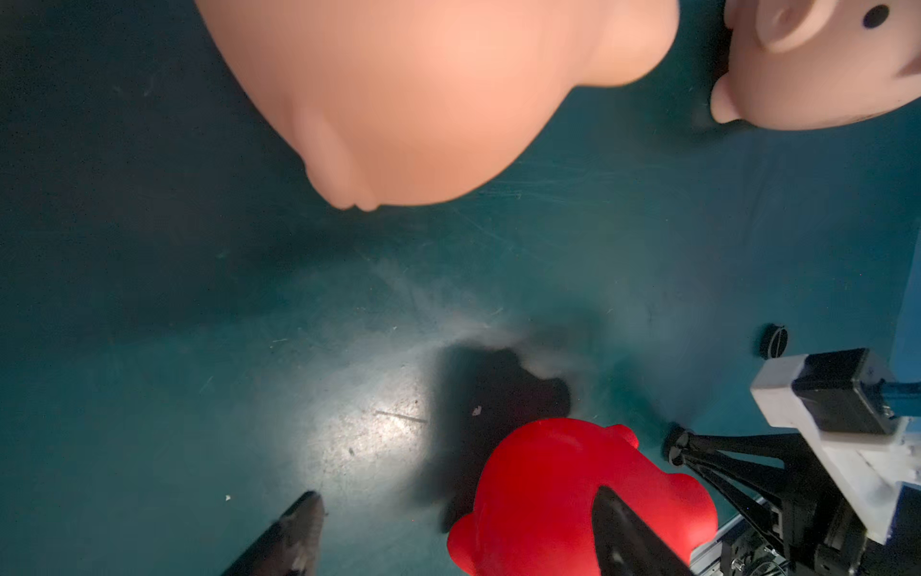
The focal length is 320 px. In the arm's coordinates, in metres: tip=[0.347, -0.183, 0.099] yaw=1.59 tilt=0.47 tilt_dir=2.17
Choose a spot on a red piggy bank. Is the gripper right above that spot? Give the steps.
Red piggy bank: at (525, 533)
Spot straight below the gripper: (393, 370)
Error right in the picture ≈ 0.040 m
Error up in the picture ≈ -0.051 m
Picture right, in the arm's axes = (cos(yaw), sin(yaw)) = (cos(1.59), sin(1.59)) = (-0.019, 1.000)
Picture up, in the arm's axes = (-sin(yaw), cos(yaw)) = (-1.000, -0.019)
Move = error right * picture right + error up * picture up = 0.040 * (-0.019, 1.000) + (-0.051) * (-1.000, -0.019) = (0.050, 0.041) m
Goal = tip + move = (0.347, -0.183) + (0.050, 0.041) = (0.397, -0.142) m
Length of the move = sqrt(0.050^2 + 0.041^2) = 0.065 m
Lined up (within 0.02 m)? 0.065 >= 0.02, so no
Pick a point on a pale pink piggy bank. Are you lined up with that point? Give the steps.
Pale pink piggy bank: at (823, 58)
Spot straight below the gripper: (393, 370)
Error right in the picture ≈ 0.203 m
Error up in the picture ≈ 0.143 m
Picture right, in the arm's axes = (cos(yaw), sin(yaw)) = (cos(1.59), sin(1.59)) = (-0.019, 1.000)
Picture up, in the arm's axes = (-sin(yaw), cos(yaw)) = (-1.000, -0.019)
Move = error right * picture right + error up * picture up = 0.203 * (-0.019, 1.000) + 0.143 * (-1.000, -0.019) = (-0.147, 0.200) m
Goal = tip + move = (0.347, -0.183) + (-0.147, 0.200) = (0.200, 0.017) m
Length of the move = sqrt((-0.147)^2 + 0.200^2) = 0.248 m
Lined up (within 0.02 m)? 0.248 >= 0.02, so no
